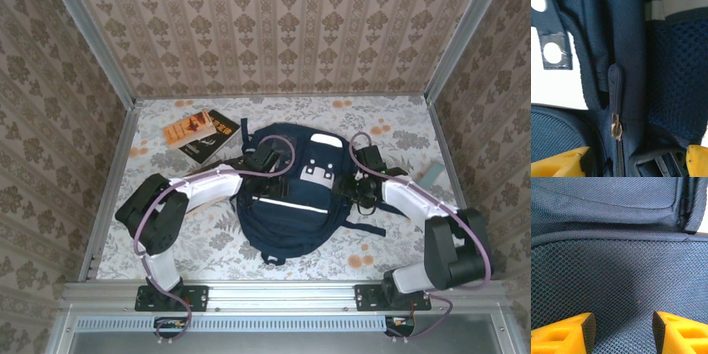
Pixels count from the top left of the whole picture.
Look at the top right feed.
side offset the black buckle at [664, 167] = 1.6 cm right
